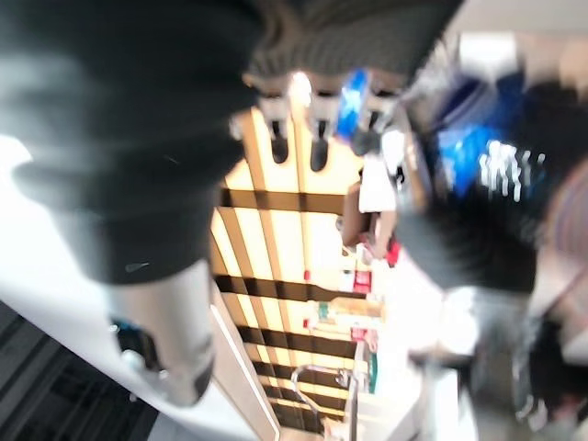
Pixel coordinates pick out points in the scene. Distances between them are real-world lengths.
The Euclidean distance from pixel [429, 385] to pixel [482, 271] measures 4.0cm.
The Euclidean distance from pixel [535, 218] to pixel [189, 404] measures 13.3cm.
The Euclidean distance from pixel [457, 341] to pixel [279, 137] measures 12.5cm.
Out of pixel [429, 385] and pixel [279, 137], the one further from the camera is pixel [279, 137].
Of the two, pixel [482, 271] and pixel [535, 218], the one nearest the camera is pixel [482, 271].
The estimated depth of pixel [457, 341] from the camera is 8.7cm.
